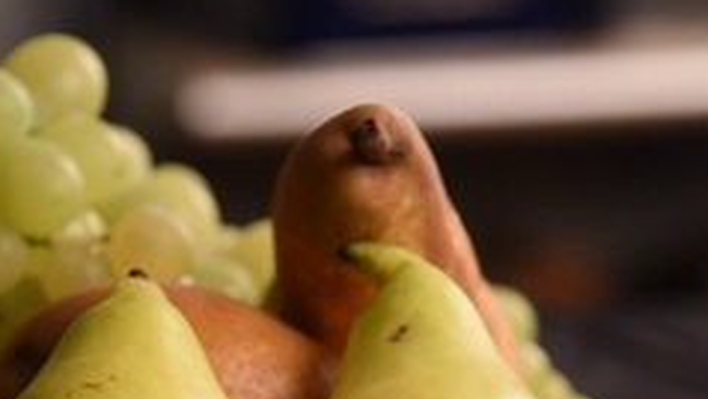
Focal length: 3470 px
1. Could you tell me how far apart pixel 147,373 and the brown pear @ 230,346 really are? Answer in cm.
5.0
2. Tell me how far into the scene the brown pear @ 230,346 sits, measured from the camera. Answer in cm.
71.7
3. From the camera, how far is pixel 355,278? Answer in cm.
74.0
4. What is the distance between the camera and pixel 147,373? Answer in cm.
67.0
